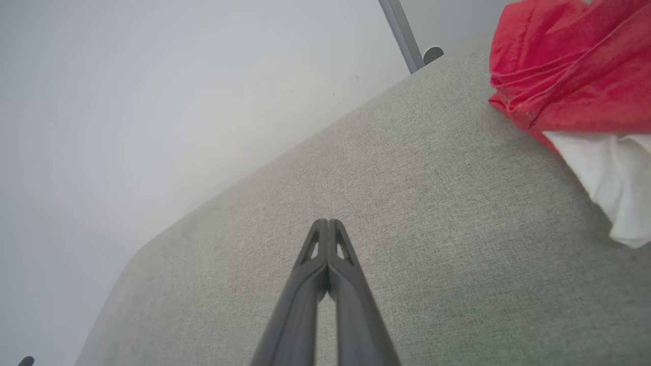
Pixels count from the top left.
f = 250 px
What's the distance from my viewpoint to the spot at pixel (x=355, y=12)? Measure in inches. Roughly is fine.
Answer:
Approx. 18 in
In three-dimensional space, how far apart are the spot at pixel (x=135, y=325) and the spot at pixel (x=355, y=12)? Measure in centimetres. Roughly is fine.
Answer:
Approx. 64 cm
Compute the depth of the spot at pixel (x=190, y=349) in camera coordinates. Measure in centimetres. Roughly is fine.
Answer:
Approx. 26 cm
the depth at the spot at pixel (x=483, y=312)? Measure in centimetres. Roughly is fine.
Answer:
Approx. 14 cm
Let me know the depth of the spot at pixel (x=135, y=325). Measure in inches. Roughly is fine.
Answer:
Approx. 15 in
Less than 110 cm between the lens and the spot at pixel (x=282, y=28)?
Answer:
Yes
